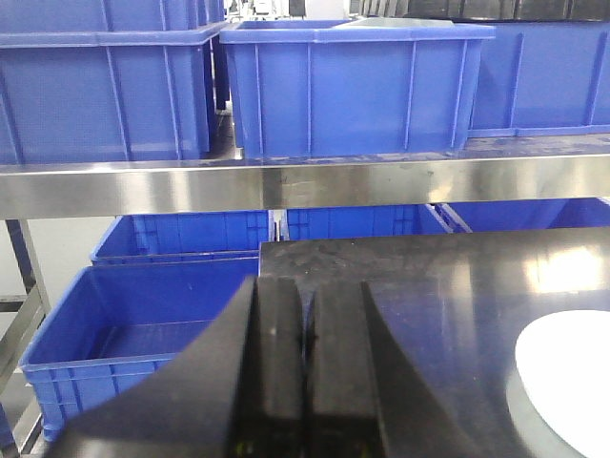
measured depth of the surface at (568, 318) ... 42.9cm
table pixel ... (429, 287)
